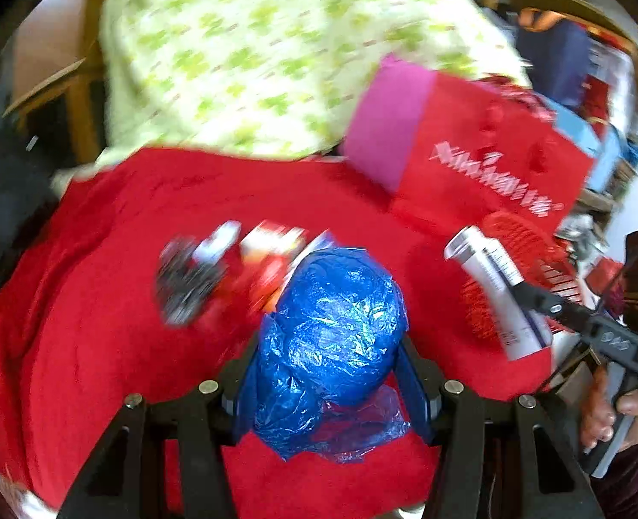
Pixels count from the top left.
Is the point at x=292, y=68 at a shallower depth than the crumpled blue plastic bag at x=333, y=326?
no

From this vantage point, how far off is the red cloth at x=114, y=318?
The depth of the red cloth at x=114, y=318 is 308 mm.

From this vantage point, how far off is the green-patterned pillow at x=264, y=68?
In this image, the depth of the green-patterned pillow at x=264, y=68 is roughly 771 mm.

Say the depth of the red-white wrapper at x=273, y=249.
The range from the camera to the red-white wrapper at x=273, y=249 is 388 mm.

